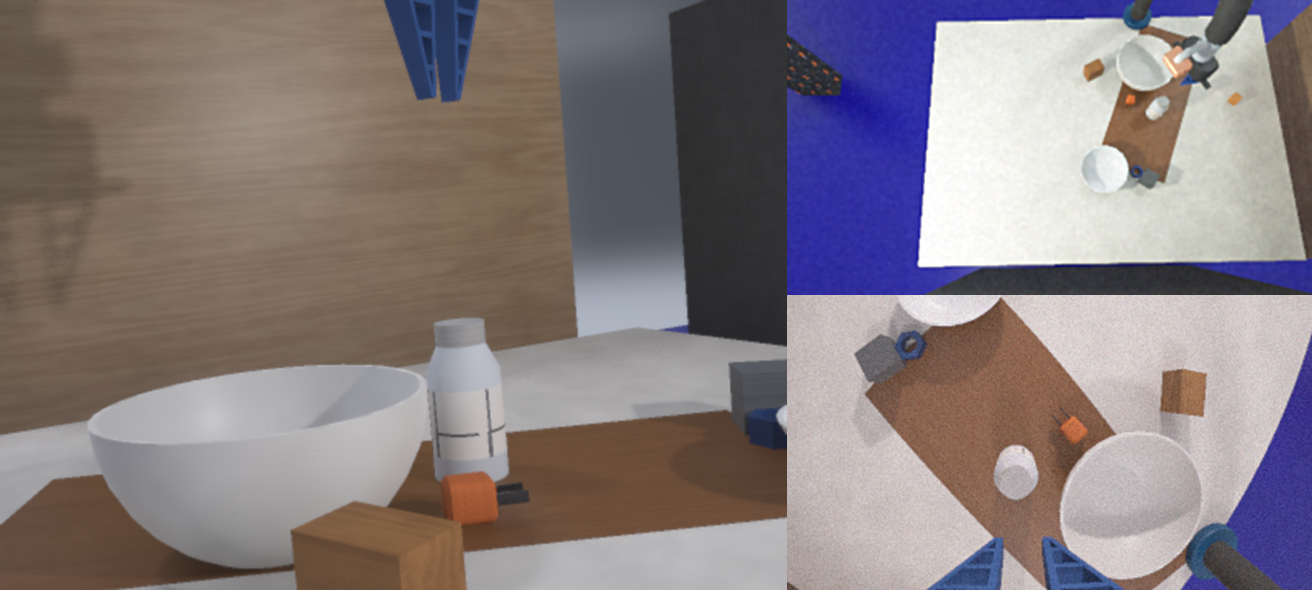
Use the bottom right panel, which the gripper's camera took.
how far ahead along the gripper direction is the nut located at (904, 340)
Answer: roughly 21.1 centimetres
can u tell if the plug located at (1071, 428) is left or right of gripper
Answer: right
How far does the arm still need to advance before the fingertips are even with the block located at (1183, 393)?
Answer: roughly 17.4 centimetres
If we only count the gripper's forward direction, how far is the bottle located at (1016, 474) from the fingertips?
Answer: roughly 13.0 centimetres
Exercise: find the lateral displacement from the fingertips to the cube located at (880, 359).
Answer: 15.6 centimetres to the left
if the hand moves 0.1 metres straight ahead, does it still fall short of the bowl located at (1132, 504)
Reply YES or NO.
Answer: YES
